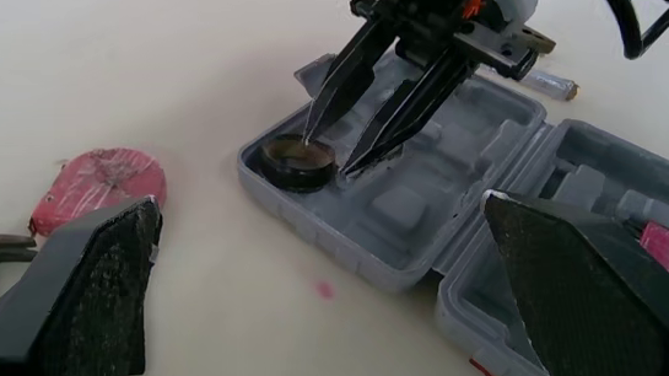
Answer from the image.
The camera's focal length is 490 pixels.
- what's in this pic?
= A pale tabletop with an open grey plastic case, a black ring-shaped roll inside it, a reddish-pink wrapped roll to the left, and another robot gripper reaching into the case.
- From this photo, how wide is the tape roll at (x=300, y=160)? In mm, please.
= 43
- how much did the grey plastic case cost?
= Can't tell from a photo.
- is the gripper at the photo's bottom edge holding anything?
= No, its two dark jaws are apart with nothing gripped between them.
